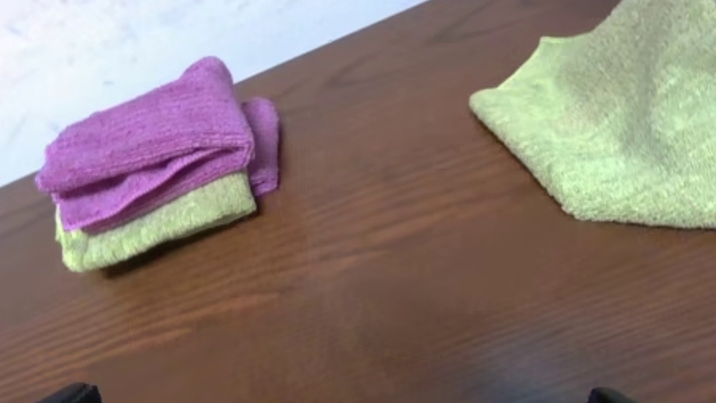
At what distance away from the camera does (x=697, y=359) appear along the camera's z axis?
0.727 ft

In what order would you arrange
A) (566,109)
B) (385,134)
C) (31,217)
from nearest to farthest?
(566,109) < (385,134) < (31,217)

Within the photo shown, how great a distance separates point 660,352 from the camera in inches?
8.99

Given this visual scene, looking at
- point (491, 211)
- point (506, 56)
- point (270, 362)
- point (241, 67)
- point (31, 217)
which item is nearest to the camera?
point (270, 362)

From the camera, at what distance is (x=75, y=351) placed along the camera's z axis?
1.134 ft

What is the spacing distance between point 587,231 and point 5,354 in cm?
40.9

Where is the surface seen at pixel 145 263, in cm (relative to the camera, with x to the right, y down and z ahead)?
(-16.7, 4.9, 39.7)

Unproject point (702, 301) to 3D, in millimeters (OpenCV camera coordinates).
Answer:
(158, 46, 240)

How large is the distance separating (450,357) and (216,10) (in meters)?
0.466

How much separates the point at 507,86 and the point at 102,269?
35.1cm

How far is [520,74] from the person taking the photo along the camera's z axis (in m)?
0.412

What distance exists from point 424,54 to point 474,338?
324 millimetres

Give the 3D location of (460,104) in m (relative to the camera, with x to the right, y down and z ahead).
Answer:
(0.081, -0.078, 0.425)

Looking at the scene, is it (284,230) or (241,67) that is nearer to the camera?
(284,230)

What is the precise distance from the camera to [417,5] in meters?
0.604

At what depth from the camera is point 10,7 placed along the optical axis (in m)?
0.515

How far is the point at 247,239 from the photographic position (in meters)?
0.379

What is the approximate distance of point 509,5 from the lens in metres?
0.527

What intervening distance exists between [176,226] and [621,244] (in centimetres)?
28.5

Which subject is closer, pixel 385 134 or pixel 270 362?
pixel 270 362

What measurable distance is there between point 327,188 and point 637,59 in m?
0.216

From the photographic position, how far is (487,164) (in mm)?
358

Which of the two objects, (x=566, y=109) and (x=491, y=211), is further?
(x=566, y=109)
